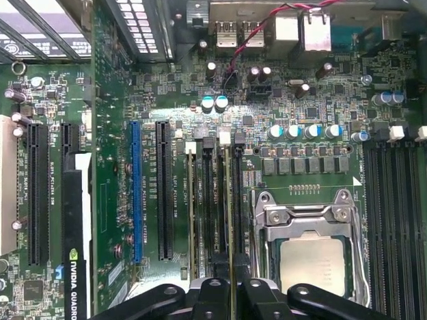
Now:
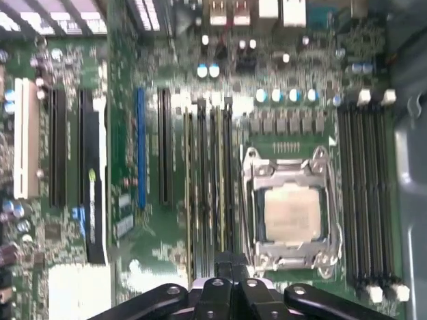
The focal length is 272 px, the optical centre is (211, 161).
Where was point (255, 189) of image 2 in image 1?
[269, 239]
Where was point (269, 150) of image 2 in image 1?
[285, 193]
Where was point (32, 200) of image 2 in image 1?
[8, 254]
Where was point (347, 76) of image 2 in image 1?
[373, 106]
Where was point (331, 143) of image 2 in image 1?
[355, 184]
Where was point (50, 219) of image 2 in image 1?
[30, 276]
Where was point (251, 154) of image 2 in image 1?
[264, 199]
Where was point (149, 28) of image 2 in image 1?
[145, 50]
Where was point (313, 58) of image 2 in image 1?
[334, 85]
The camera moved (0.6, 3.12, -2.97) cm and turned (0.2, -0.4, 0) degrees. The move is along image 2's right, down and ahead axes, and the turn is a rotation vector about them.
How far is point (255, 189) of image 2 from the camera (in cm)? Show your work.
Same point in image 1: (269, 239)
Lens distortion: small
With the camera's turn undone = (269, 239) rotated by (-0.2, 0.4, 0) degrees = (271, 240)
Shift in y = 240 − 189 = 51 px
Pixels from centre = 240 − 161 = 79 px
Depth = (focal length × move down − pixels from centre × move ahead) ÷ shift = (272 × 3.12 − 79 × (-2.97)) ÷ 51 = (848.64 − (-234.63)) ÷ 51 = 1083.27 ÷ 51 = 21.2 cm
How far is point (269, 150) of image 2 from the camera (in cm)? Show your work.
Same point in image 1: (285, 193)
Lens distortion: small
With the camera's turn undone = (285, 193) rotated by (-0.2, 0.4, 0) degrees = (287, 194)
Shift in y = 194 − 150 = 44 px
Pixels from centre = 194 − 161 = 33 px
Depth = (focal length × move down − pixels from centre × move ahead) ÷ shift = (272 × 3.12 − 33 × (-2.97)) ÷ 44 = (848.64 − (-98.01)) ÷ 44 = 946.65 ÷ 44 = 21.5 cm
